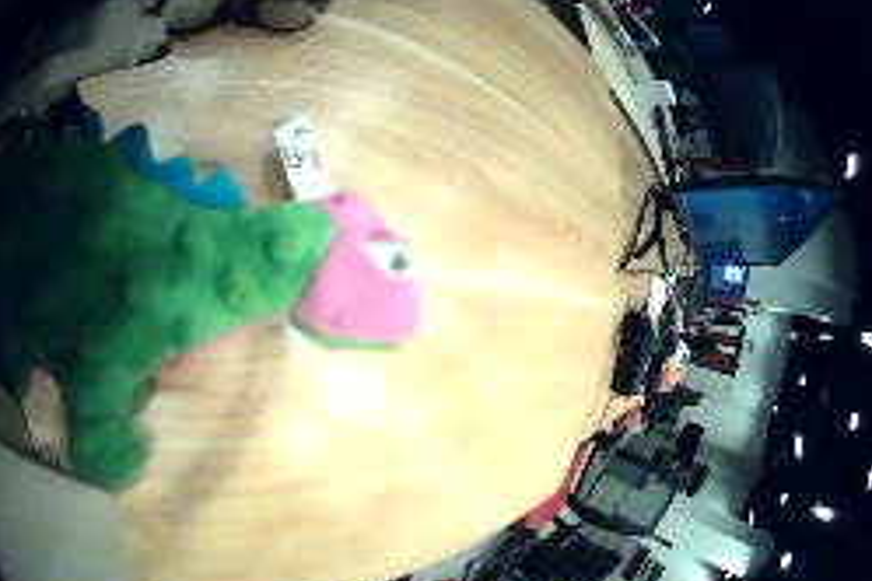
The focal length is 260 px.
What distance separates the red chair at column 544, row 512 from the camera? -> around 100.7 cm
